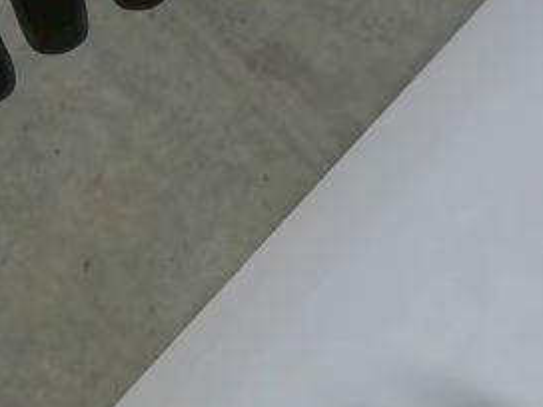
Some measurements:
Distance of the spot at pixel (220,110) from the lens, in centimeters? Seen from the camera, the spot at pixel (220,110) lies at a depth of 69 cm.
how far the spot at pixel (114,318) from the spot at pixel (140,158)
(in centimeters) Measured in 3D, the distance from the spot at pixel (114,318) to the spot at pixel (140,158) is 14 cm.
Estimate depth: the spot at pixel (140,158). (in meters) Looking through the camera, the spot at pixel (140,158) is about 0.67 m away.
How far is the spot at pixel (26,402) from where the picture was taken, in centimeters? From the lens, the spot at pixel (26,402) is about 65 cm away.
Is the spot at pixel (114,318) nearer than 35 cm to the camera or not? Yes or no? no
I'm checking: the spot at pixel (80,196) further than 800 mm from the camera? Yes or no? no
